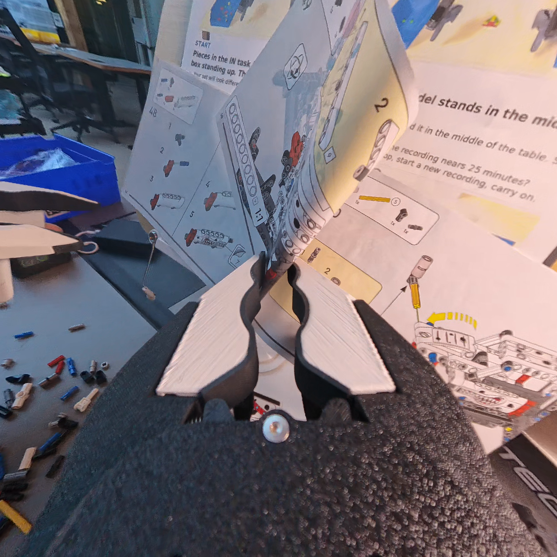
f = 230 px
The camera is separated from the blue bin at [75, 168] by 18.1 inches.
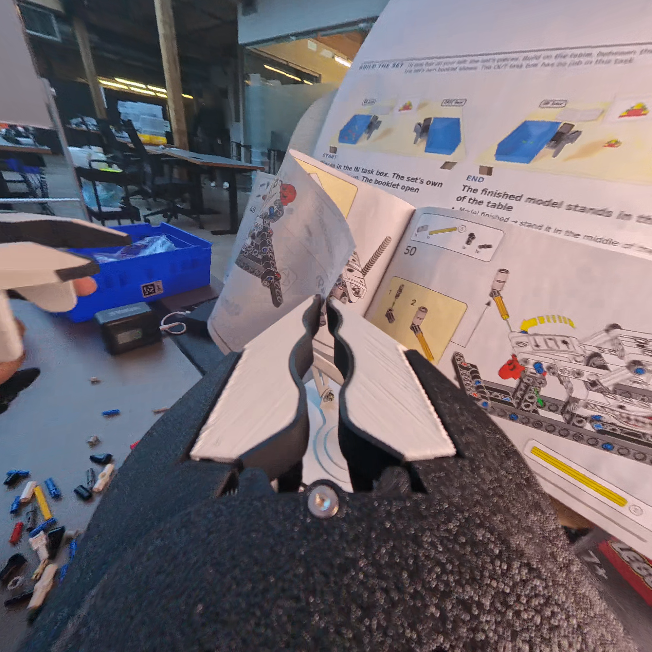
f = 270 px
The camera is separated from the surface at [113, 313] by 16.3 inches.
